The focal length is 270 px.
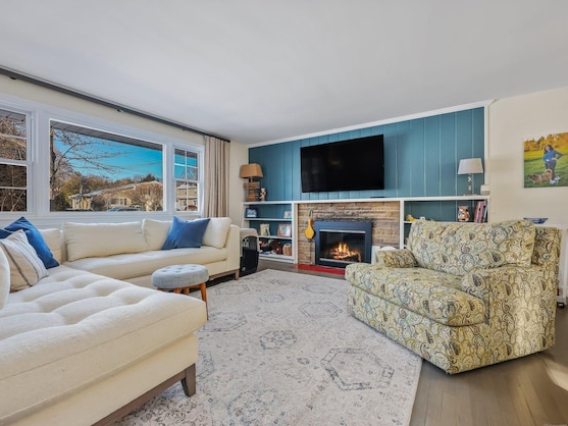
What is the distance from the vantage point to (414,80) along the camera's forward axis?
2797 mm

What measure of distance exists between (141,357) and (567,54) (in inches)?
151

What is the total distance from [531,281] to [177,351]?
2100 mm

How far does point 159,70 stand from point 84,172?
1.73 m

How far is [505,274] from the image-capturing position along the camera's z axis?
1.65 m

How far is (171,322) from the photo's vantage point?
120 centimetres

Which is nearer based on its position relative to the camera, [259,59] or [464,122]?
[259,59]

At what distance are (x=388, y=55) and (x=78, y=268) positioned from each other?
10.8ft

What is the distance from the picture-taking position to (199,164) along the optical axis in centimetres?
464

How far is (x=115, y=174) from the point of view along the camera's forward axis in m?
3.53

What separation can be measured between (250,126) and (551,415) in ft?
13.7

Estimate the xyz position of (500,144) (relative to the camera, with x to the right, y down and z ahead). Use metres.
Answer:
(2.63, -0.84, 3.42)

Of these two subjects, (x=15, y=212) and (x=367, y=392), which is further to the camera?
(x=15, y=212)

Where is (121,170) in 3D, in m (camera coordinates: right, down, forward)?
(-2.26, -0.59, 3.60)

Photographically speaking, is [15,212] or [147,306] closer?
[147,306]

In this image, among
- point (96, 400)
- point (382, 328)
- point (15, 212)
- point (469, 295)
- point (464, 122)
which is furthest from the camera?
point (464, 122)

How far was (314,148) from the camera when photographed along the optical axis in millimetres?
4624

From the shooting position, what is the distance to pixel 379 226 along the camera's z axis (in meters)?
4.08

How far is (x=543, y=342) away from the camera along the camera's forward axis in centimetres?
182

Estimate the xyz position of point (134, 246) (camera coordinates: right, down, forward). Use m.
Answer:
(-1.72, 0.38, 2.97)

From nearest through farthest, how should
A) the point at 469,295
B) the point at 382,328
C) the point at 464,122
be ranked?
the point at 469,295, the point at 382,328, the point at 464,122

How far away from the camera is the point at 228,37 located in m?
2.02

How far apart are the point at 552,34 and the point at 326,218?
3.11 meters
